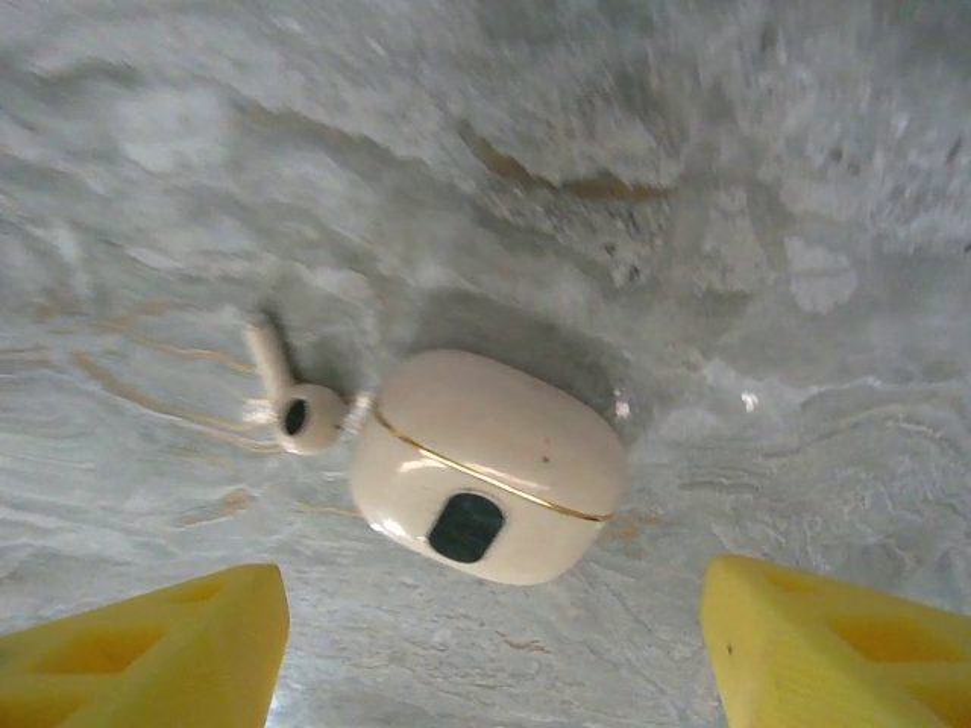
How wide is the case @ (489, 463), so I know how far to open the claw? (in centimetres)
~5.0 cm
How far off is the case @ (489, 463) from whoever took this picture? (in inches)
~4.3 in
